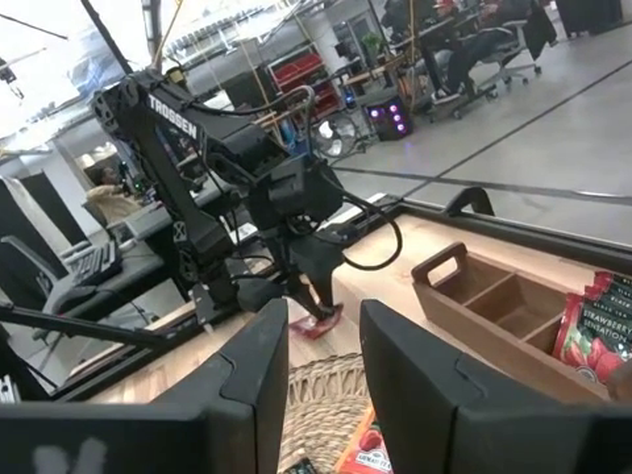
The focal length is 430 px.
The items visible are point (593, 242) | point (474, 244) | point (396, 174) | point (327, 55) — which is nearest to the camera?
point (593, 242)

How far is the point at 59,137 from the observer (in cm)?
375.5

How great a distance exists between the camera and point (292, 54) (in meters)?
4.52

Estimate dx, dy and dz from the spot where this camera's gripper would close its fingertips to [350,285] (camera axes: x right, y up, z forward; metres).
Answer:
(0.050, -0.054, 0.550)

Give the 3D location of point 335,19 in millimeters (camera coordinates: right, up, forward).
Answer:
(195, 2304, 4548)

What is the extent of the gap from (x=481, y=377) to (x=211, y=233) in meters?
0.66

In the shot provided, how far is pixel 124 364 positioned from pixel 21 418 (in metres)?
0.77

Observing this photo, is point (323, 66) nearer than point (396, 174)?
No

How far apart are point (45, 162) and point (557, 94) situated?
465.9cm

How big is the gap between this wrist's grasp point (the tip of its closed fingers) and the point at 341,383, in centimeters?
37.9

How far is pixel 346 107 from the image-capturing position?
4.83 meters

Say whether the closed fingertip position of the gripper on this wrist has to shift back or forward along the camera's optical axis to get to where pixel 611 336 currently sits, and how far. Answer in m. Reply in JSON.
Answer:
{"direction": "forward", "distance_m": 0.206}

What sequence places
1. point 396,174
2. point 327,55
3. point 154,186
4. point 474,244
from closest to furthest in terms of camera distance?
1. point 474,244
2. point 154,186
3. point 396,174
4. point 327,55

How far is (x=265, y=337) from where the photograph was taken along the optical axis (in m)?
0.08

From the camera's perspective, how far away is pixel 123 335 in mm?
691

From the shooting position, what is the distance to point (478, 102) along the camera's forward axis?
15.940 ft

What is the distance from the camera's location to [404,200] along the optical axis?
0.82m

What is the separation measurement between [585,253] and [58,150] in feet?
14.10

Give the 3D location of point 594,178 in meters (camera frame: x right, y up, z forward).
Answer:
(1.526, 0.322, 2.463)

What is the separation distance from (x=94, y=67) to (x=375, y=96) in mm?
2905

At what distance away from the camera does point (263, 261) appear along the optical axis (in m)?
0.84

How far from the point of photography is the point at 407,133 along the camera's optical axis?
5024 millimetres

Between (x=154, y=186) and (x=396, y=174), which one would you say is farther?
(x=396, y=174)

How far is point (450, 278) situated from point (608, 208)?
2057 millimetres

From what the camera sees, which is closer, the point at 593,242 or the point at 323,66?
the point at 593,242

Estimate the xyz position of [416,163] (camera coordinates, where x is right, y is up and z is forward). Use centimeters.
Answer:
(91.6, 67.1, 401.7)

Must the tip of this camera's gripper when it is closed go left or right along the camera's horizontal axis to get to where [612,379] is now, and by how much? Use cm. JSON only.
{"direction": "right", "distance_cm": 18.1}
